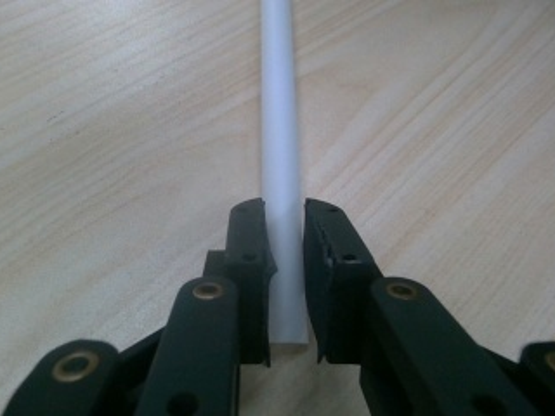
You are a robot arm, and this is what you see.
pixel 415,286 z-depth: 74 millimetres
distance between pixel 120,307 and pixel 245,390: 42 millimetres
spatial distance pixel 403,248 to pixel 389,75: 71 millimetres
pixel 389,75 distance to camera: 151 millimetres
